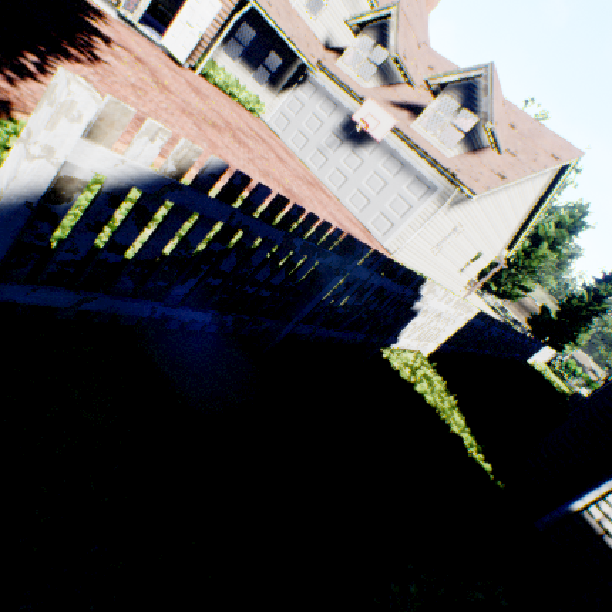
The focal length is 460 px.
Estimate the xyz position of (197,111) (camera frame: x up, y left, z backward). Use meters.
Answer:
(5.22, 2.92, -11.95)

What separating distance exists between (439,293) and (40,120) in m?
5.35

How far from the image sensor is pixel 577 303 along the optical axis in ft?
157

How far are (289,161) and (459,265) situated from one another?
33.9 ft

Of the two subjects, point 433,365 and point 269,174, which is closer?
point 433,365

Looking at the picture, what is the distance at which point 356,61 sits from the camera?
67.6ft

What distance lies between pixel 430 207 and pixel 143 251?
1595cm

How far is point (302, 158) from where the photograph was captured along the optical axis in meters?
20.1

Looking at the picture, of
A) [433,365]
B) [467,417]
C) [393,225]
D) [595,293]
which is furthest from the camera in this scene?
[595,293]

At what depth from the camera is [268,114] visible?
69.9 ft

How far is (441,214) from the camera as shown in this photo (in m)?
17.0

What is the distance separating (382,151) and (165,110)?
34.9 ft

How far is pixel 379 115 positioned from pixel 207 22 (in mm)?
7209

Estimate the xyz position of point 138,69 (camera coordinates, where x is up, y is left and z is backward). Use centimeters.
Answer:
(587, 414, -1090)

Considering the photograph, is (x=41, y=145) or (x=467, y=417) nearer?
(x=41, y=145)

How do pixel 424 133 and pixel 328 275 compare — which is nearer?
pixel 328 275

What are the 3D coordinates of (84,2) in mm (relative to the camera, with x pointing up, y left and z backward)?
(8645, 6287, -12380)

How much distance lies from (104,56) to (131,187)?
9.77 m

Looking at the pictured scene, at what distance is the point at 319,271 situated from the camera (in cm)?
387

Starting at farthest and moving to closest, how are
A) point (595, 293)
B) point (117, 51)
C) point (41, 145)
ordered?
point (595, 293)
point (117, 51)
point (41, 145)

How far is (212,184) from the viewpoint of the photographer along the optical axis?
239 cm

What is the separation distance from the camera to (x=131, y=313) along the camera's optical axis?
2740 millimetres

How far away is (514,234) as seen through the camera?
2424 cm
